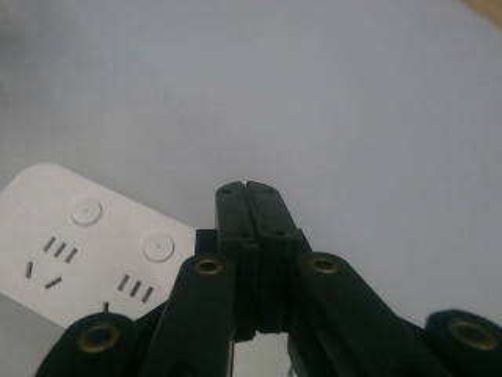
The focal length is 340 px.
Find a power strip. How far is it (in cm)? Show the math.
Position in the image: (80, 253)
Endpoints: (44, 316), (104, 188)
Size in pixels = √((104 - 44)² + (316 - 188)²) = 141 px
Actual size ≈ 6.8 cm
Distance from the camera = focal length × actual size / size in pixels = 340 × 6.8 / 141 = 16.4 cm
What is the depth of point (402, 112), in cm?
26.9
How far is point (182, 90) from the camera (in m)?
0.27
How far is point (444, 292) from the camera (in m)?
0.20
